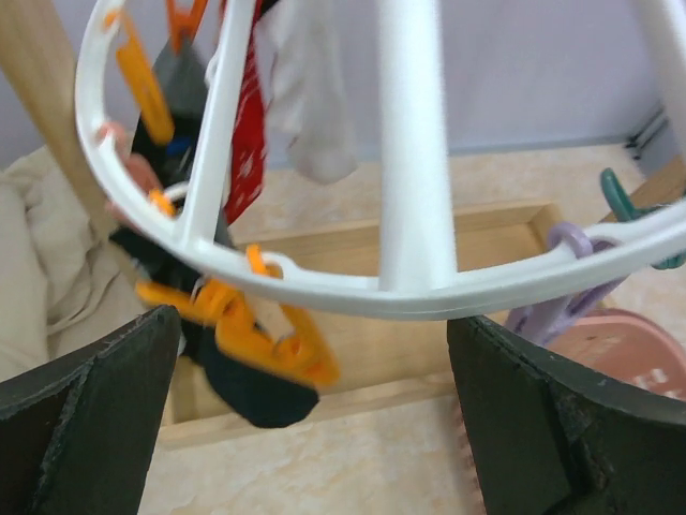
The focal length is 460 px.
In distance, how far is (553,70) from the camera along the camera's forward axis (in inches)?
28.89

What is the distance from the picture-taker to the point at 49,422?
7.4cm

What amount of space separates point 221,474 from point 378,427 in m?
0.18

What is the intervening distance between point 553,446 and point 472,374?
0.04 meters

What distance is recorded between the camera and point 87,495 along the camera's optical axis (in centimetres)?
8.6

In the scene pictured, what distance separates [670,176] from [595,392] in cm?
49.7

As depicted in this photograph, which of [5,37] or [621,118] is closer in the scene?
[5,37]

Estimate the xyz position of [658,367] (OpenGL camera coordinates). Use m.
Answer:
(0.301, -0.105, -0.460)

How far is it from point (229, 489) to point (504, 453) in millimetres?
455

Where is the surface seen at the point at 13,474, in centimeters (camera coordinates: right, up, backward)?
(-4.9, -3.2, -6.4)

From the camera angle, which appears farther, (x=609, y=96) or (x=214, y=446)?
(x=609, y=96)

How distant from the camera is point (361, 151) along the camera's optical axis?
769 mm

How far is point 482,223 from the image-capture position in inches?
27.15

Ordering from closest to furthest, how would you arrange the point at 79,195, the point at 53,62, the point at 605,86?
the point at 53,62, the point at 79,195, the point at 605,86

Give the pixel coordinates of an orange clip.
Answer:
(280,338)

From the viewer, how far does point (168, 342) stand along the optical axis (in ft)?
0.45

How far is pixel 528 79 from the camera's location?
738 mm

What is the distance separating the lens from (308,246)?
0.63 metres
